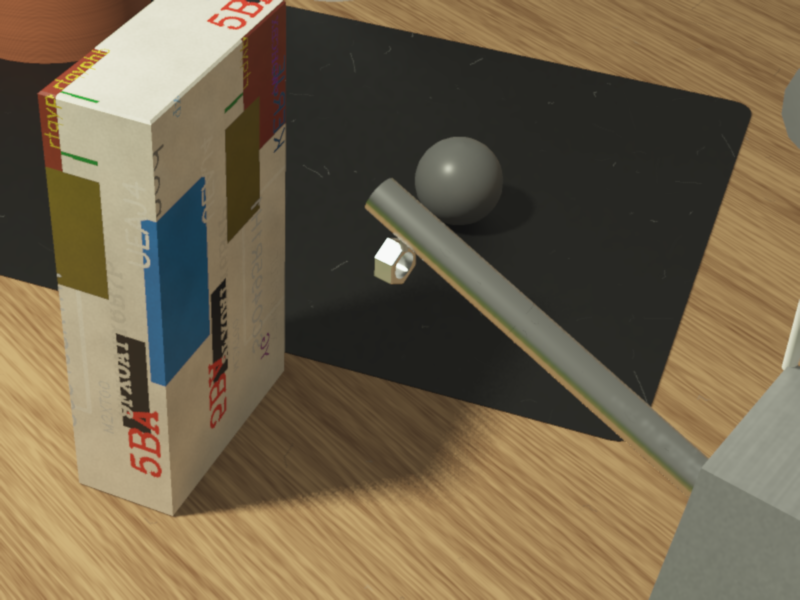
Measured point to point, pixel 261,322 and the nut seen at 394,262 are 225 mm apart.
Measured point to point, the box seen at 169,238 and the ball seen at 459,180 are 219 mm apart.
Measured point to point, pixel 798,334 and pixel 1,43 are 672 mm apart.
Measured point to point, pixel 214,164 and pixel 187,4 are 56 mm apart.
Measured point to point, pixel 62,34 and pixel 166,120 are 360 mm apart.
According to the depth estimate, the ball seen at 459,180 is 677 mm from the camera.
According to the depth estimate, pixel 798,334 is 192 mm from the camera.
